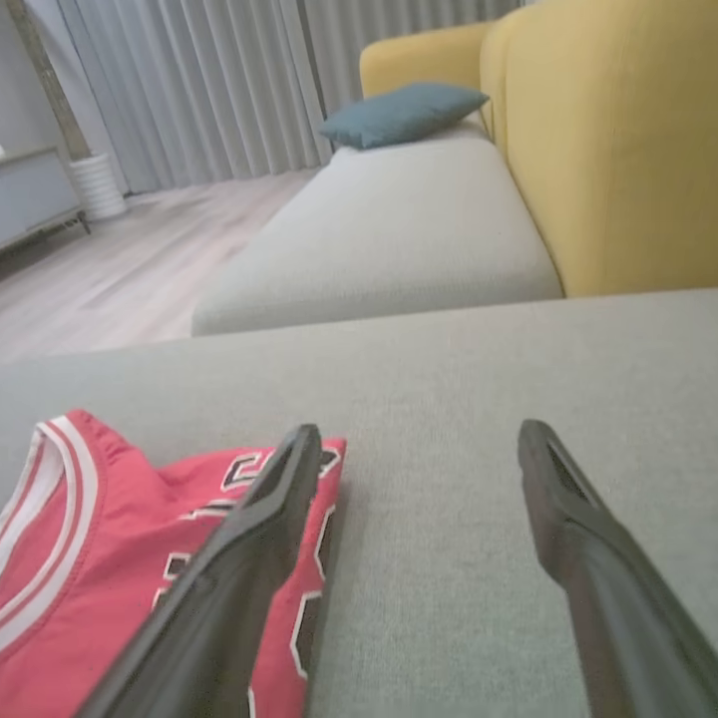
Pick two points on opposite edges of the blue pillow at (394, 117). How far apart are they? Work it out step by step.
True size ~ 52.3 cm
Edge pixels: (331, 139), (477, 90)
Size in the image = sqrt((477 - 331)**2 + (139 - 90)**2) = 154 px
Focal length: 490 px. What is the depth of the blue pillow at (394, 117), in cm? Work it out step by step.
Distance from the camera = focal length * true size / size in the image = 490 * 52.3 / 154 = 166.4 cm
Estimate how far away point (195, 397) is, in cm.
42.2
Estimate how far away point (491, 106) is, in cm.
169.2
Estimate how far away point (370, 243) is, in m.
0.757
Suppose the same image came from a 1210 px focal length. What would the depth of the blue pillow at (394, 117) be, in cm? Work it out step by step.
Distance from the camera = focal length * true size / size in the image = 1210 * 52.3 / 154 = 410.9 cm
